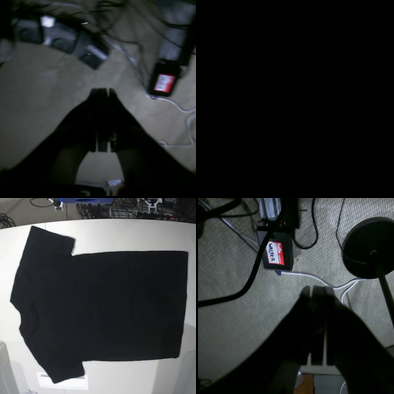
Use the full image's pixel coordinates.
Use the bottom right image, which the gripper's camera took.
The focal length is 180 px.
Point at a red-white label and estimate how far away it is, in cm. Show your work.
Pixel: (276, 254)
Opposite edges: (273, 241), (275, 264)
Span in the image = √((275 - 273)² + (264 - 241)²) = 23 px
Physical span ≈ 6.6 cm
Depth = focal length · physical span / span in the image = 180 · 6.6 / 23 = 51.7 cm
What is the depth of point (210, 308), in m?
0.84
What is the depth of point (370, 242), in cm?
55.8
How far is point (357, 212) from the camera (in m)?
0.52
